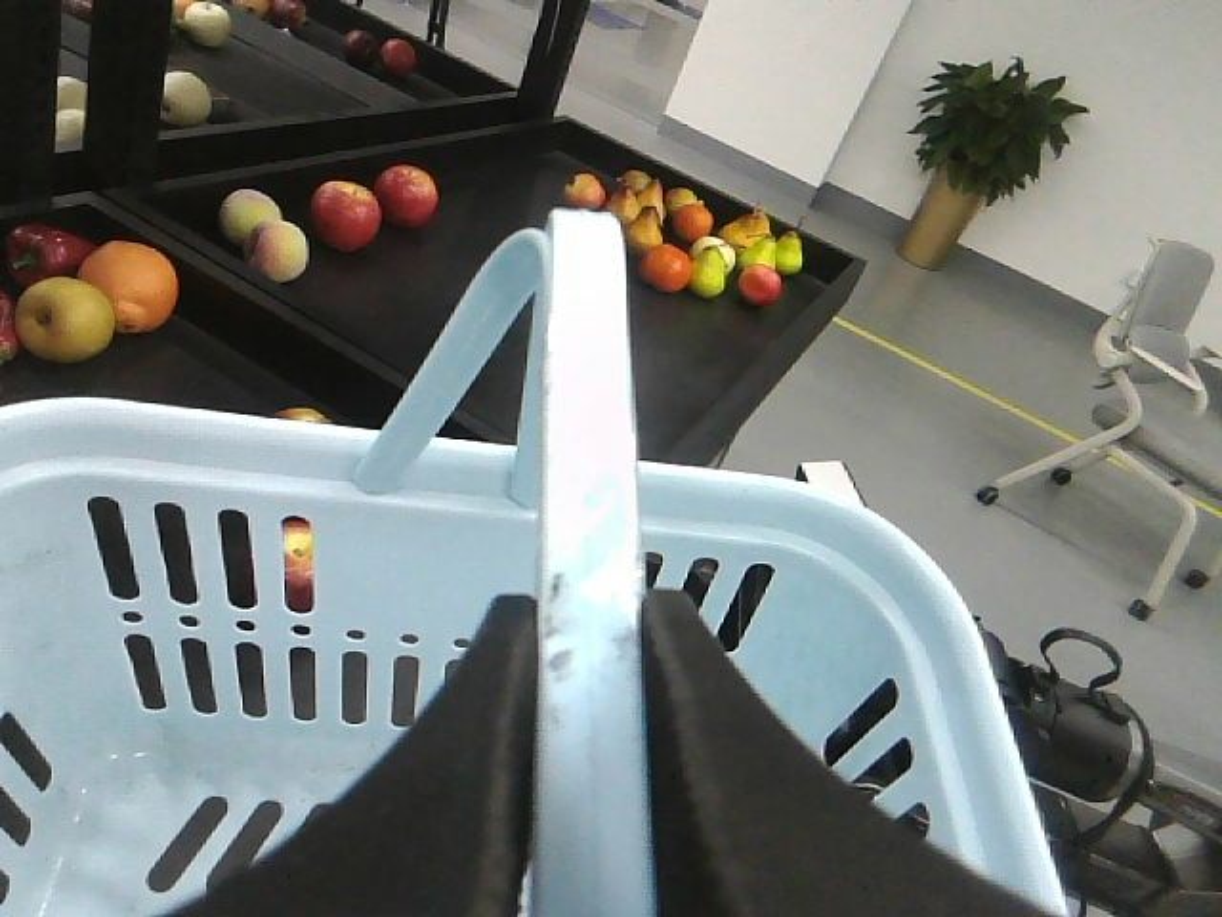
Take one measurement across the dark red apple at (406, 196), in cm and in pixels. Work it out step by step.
Real size ≈ 9.2 cm
Opposite edges: (406, 165), (406, 226)
Size in the image = 226 − 165 = 61 px
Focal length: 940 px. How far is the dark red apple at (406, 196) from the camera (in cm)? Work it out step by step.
Distance = focal length × real size / size in the image = 940 × 9.2 / 61 = 141.8 cm
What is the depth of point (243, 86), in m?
1.671
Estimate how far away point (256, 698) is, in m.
0.328
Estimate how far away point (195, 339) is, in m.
1.001
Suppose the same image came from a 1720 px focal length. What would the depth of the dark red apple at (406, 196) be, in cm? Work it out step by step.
Distance = focal length × real size / size in the image = 1720 × 9.2 / 61 = 259.4 cm
